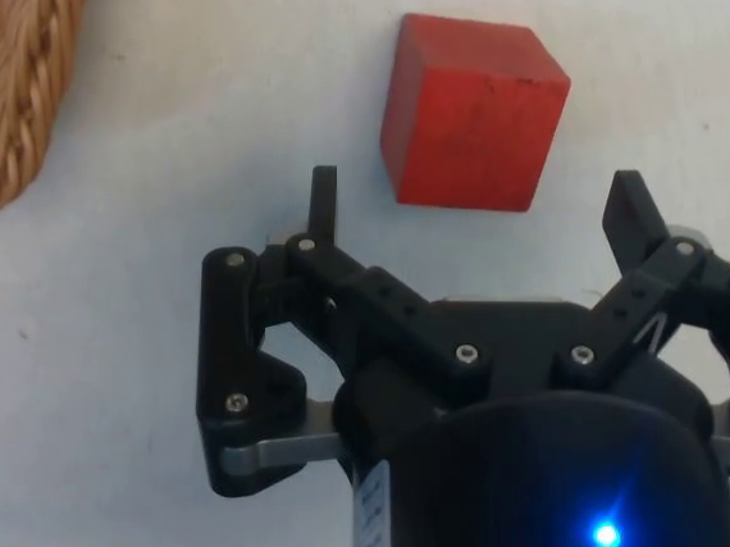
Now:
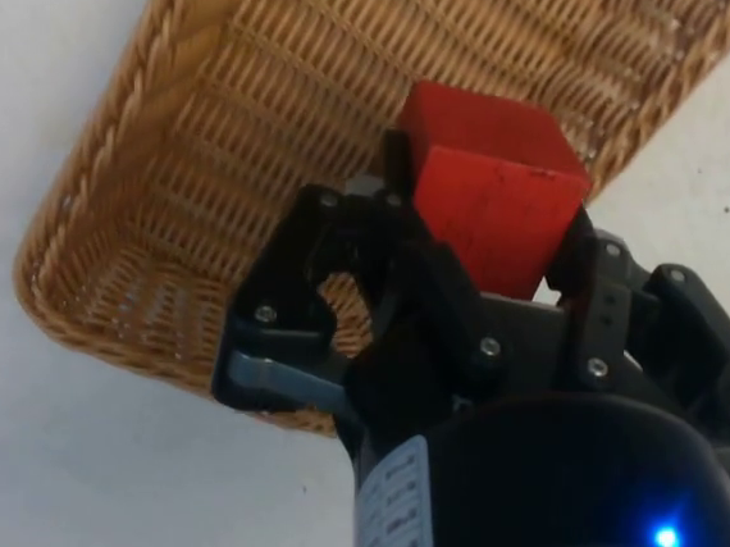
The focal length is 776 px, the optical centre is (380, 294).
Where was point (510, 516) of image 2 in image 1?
on the gripper
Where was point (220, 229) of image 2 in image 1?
out of view
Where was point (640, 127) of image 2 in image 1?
out of view
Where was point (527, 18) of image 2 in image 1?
out of view
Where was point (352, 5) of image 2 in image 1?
out of view
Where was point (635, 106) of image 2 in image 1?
out of view
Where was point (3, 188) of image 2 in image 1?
out of view
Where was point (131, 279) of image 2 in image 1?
out of view
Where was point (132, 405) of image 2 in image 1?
out of view
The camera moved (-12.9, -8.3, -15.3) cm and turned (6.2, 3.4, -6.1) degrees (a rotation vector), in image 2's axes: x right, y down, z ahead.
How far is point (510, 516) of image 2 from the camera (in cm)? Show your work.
Same point in image 1: it moves with the camera, so can't triangulate
Depth: about 10.4 cm
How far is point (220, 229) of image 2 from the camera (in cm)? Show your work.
Same point in image 1: out of view, so can't triangulate
Depth: about 36.3 cm
